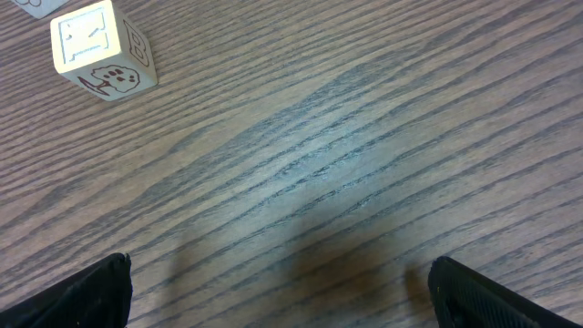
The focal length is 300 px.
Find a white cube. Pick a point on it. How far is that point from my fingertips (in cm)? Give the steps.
Where the fingertips would meet: at (287, 271), depth ~ 9.5 cm
White cube: at (102, 50), depth ~ 12.6 cm
Forward = object depth - fingertip depth = 12.6 - 9.5 = 3.1 cm
Right of the fingertips ~ -8.0 cm
Down from the fingertips ~ -8.3 cm
Straight-line distance = sqrt(forward**2 + right**2 + down**2) = sqrt(3.1**2 + (-8.0)**2 + (-8.3)**2) = 11.9 cm
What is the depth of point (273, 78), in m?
0.148
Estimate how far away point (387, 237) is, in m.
0.126
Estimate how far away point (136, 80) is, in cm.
14.6
